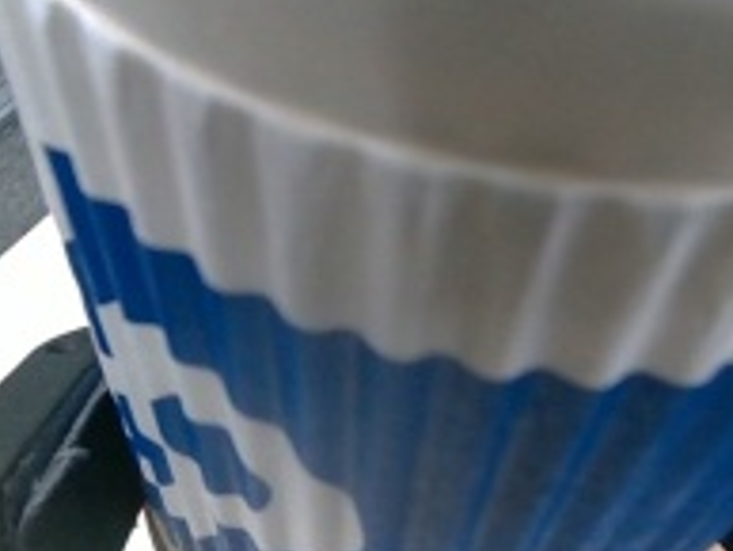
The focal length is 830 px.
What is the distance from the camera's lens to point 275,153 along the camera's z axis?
42 millimetres

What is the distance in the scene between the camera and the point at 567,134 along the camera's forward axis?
0.130 ft

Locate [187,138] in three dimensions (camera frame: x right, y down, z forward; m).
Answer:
(-0.009, -0.007, 0.043)

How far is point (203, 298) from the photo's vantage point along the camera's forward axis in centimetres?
5.1

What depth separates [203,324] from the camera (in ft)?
0.172

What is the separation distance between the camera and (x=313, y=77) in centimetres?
4.0

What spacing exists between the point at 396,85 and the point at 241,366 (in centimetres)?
2.3

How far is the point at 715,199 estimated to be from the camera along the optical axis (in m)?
0.041

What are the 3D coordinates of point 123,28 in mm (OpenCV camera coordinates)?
(-12, -12, 42)

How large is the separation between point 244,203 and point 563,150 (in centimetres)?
1.7

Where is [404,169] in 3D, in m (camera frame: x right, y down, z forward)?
(0.002, -0.005, 0.041)

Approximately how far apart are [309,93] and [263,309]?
1.4 centimetres

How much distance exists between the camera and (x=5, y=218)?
1343mm

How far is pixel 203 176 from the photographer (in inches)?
1.75

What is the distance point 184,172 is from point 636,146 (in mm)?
23

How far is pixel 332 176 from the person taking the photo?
4.2 centimetres
